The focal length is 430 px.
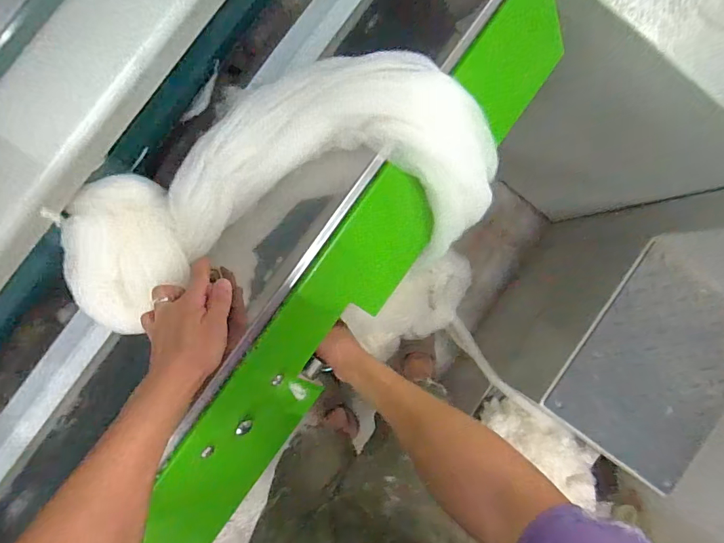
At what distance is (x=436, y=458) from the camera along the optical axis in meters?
0.42

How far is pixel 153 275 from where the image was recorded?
1.626ft

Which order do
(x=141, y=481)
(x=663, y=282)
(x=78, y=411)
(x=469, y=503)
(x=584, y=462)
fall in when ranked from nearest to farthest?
1. (x=141, y=481)
2. (x=469, y=503)
3. (x=78, y=411)
4. (x=663, y=282)
5. (x=584, y=462)

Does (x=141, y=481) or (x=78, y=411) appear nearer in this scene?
(x=141, y=481)

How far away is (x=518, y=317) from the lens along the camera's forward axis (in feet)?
4.18

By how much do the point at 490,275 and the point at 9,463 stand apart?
116.4 cm

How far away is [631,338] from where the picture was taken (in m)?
0.84

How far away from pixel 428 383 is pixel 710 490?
0.64 meters

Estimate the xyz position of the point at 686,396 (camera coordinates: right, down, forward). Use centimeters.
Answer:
(65.6, 25.3, 87.3)

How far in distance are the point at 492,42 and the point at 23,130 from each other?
1.578 ft

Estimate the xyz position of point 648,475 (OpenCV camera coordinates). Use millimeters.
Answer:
(558, 397, 840)

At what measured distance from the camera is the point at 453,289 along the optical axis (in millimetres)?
1227

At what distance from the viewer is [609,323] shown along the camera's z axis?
2.762 ft

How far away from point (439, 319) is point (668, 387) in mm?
530

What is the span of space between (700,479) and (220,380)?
42.23 inches

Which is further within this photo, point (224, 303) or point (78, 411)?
point (78, 411)

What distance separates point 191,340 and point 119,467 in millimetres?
117

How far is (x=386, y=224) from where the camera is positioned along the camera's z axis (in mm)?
512

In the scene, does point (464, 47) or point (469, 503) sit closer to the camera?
point (469, 503)

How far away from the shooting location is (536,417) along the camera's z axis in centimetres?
96.8

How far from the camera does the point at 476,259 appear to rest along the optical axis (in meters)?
1.34

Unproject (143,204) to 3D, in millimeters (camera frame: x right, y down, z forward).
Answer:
(-249, -76, 492)

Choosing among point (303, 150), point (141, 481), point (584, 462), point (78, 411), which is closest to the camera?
point (141, 481)
